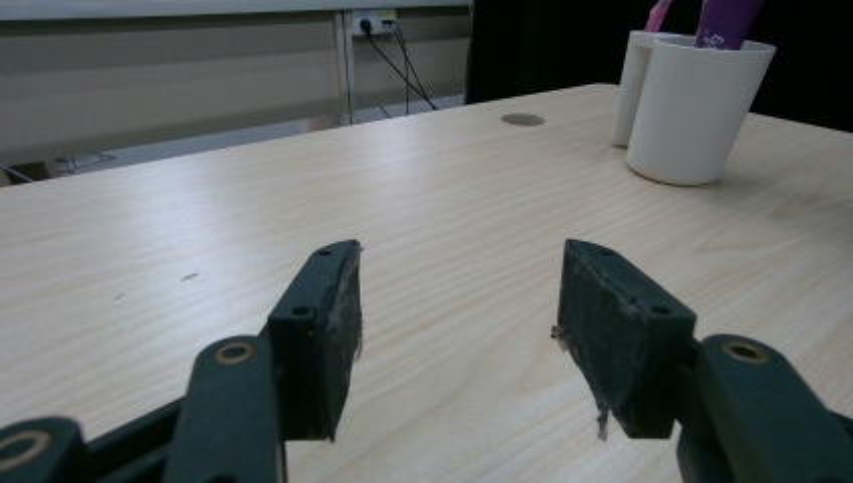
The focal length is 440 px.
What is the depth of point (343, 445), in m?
0.150
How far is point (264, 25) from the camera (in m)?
1.381
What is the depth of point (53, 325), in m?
0.199
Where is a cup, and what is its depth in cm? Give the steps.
Pixel: (701, 83)
Endpoints: (676, 184), (701, 50)
Size in pixels = sqrt((701 - 676)^2 + (184 - 50)^2) = 136 px
Actual size: about 9.5 cm
Distance = focal length * actual size / size in pixels = 440 * 9.5 / 136 = 30.7 cm
